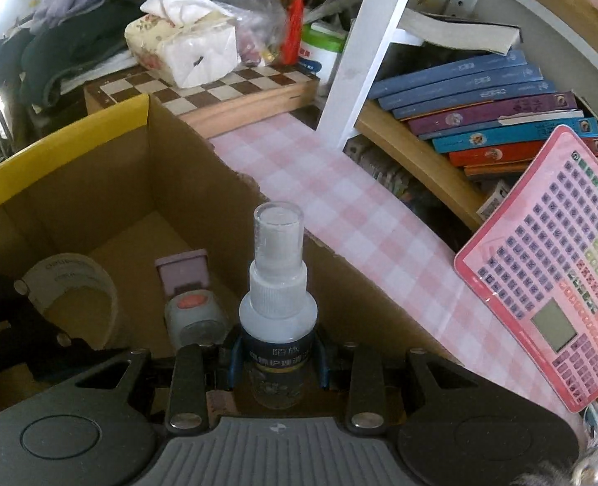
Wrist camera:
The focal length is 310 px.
What's the camera depth reading for the spot at x=133, y=29?
[A] 0.439 m [B] 0.261 m
Answer:
[B] 0.261 m
What's the camera depth reading for the pink checked tablecloth near x=352, y=213?
[A] 0.321 m [B] 0.186 m
Answer:
[A] 0.321 m
What's the camera depth reading for the chessboard near x=220, y=93?
[A] 0.175 m [B] 0.309 m [C] 0.544 m [D] 0.959 m
Answer:
[B] 0.309 m
What's the camera depth reading for the white post near x=364, y=56?
[A] 0.590 m [B] 0.292 m [C] 0.205 m [D] 0.415 m
Answer:
[B] 0.292 m
What's the camera depth reading for the cardboard box near x=187, y=156?
[A] 0.167 m [B] 0.083 m
Answer:
[A] 0.167 m
What's the camera depth reading for the tape roll near x=75, y=296?
[A] 0.188 m [B] 0.283 m [C] 0.425 m [D] 0.638 m
Answer:
[A] 0.188 m
Measure the pink checked tablecloth near x=352, y=213 to the chessboard near x=220, y=93, straight line.
[A] 0.141 m [B] 0.276 m [C] 0.197 m
Answer:
[C] 0.197 m
Tell me how much more distant the spot at x=417, y=47 is than the tissue pack near x=187, y=51.
[A] 0.027 m [B] 0.077 m [C] 0.131 m [D] 0.046 m
Answer:
[B] 0.077 m
